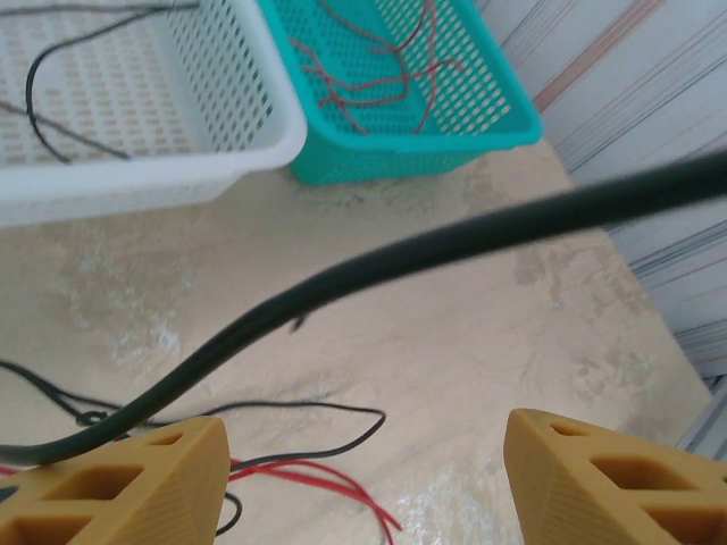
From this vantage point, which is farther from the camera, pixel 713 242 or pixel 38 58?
pixel 713 242

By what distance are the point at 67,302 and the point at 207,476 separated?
0.254m

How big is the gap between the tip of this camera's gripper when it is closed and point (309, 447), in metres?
0.239

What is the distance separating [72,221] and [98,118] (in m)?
0.089

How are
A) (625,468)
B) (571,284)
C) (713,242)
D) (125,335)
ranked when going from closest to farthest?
1. (625,468)
2. (125,335)
3. (571,284)
4. (713,242)

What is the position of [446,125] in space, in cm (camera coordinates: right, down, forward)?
(10.1, -16.5, 50.6)

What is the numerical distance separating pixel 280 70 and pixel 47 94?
0.180 meters

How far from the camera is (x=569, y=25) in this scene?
64.0 centimetres

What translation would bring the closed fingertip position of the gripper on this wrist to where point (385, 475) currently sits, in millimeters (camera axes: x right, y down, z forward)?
(19, 118, 234)

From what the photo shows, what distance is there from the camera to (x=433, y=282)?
427mm

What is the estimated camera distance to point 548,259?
52.2 centimetres

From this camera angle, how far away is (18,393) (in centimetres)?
25.1

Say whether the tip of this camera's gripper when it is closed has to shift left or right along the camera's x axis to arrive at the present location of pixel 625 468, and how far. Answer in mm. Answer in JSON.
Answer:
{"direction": "right", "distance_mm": 42}

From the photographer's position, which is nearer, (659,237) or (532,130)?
(532,130)

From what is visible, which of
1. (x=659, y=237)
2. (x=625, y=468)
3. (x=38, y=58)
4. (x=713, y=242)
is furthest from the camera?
(x=659, y=237)

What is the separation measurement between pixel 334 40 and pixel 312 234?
0.872ft

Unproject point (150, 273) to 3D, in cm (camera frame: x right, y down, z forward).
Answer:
(-14.8, 0.2, 31.3)

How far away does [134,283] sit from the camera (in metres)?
0.305

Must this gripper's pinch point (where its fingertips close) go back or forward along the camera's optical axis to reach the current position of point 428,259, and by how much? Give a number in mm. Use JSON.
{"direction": "back", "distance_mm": 47}

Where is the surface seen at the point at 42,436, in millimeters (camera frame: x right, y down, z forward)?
(-180, 95, 249)

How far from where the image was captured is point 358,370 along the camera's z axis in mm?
354

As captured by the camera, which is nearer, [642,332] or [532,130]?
[532,130]

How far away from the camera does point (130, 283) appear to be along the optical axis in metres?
0.304

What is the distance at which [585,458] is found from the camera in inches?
2.72

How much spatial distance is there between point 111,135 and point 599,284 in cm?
54.6

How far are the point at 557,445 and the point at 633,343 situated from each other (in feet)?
1.793

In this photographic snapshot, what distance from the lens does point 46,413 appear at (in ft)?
0.831
